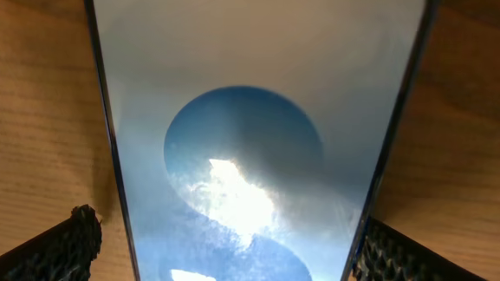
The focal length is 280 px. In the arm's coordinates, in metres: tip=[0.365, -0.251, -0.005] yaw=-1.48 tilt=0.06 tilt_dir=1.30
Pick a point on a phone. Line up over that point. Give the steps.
Phone: pixel (258, 65)
Going straight down, the gripper lands at: (221, 231)
Offset right in the picture: about 0.009 m
Offset up in the picture: about 0.056 m
Picture right, in the arm's axes = (cos(yaw), sin(yaw)) = (cos(-1.48), sin(-1.48)) = (0.091, -0.996)
Picture up, in the arm's axes = (-sin(yaw), cos(yaw)) = (0.996, 0.091)
Move = offset right * picture right + offset up * picture up = 0.009 * (0.091, -0.996) + 0.056 * (0.996, 0.091) = (0.057, -0.004) m
Goal = tip + move = (0.365, -0.251) + (0.057, -0.004) = (0.422, -0.255) m
Length of the move = sqrt(0.057^2 + (-0.004)^2) = 0.057 m
Lined up already (within 0.02 m)? 0.057 >= 0.02, so no
